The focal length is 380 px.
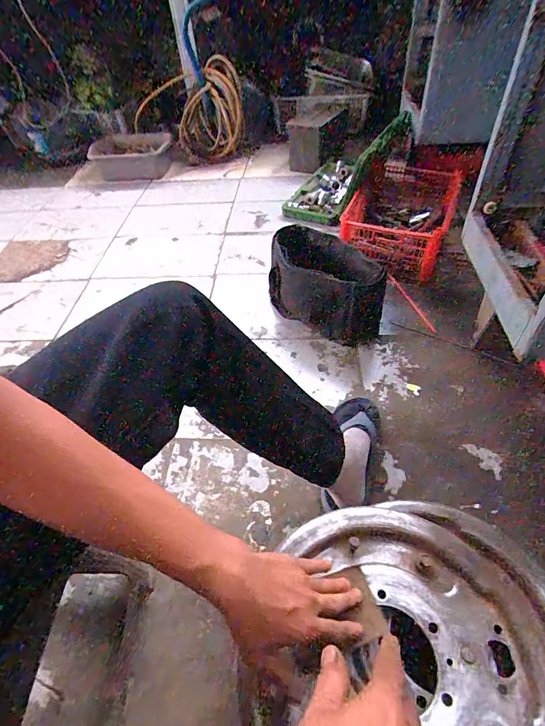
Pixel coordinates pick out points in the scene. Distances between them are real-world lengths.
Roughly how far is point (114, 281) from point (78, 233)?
0.458m

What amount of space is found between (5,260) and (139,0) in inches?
49.52

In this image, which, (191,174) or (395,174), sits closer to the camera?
(395,174)

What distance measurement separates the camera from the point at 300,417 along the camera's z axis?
0.590 metres

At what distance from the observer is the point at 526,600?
0.415 meters

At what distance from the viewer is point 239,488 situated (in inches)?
28.64

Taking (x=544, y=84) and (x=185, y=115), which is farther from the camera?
(x=185, y=115)

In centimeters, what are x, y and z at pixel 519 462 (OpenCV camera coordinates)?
(45.2, 18.2, 70.2)

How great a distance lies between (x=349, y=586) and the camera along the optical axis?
1.394 feet

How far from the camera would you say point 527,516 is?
633 millimetres

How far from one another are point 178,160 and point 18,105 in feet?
2.446

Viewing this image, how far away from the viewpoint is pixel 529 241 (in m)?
0.751

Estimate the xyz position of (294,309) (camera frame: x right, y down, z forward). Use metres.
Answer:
(0.060, -0.146, 1.040)

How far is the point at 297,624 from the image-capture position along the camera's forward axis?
33.6 cm

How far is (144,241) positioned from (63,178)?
882 mm

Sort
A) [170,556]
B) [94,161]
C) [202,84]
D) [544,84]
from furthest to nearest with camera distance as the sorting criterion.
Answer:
[94,161]
[202,84]
[544,84]
[170,556]

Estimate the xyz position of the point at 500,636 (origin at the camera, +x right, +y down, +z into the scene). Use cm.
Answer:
(23.4, 28.1, 39.3)

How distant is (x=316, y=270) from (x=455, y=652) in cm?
80.9

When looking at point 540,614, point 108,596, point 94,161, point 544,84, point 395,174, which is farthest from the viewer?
point 94,161

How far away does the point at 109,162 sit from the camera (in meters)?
1.837

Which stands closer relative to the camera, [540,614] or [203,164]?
[540,614]

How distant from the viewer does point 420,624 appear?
0.407 m

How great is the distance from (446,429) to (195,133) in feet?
6.088
